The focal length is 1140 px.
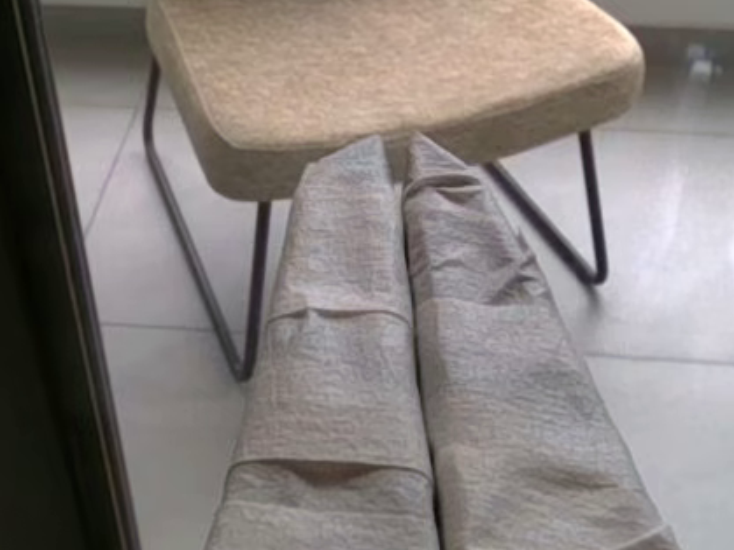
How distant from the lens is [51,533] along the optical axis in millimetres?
819

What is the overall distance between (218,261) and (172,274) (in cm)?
7.6

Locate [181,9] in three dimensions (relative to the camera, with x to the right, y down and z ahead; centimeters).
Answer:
(-27.4, -38.8, 166.9)

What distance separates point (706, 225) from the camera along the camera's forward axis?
190.5cm

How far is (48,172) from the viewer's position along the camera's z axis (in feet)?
2.133

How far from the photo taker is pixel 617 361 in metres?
1.705

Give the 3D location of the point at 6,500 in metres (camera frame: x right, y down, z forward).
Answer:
(-0.254, 0.159, 0.796)

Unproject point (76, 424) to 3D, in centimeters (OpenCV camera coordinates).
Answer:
(-19.5, 10.1, 75.9)

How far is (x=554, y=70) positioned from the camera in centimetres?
152.9

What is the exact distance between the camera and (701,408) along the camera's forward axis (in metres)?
1.646

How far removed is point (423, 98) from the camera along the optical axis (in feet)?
4.856

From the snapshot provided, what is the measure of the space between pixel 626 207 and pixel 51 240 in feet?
4.653

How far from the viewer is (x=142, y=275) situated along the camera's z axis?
181.0 cm

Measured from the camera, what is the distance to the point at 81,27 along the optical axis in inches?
90.32
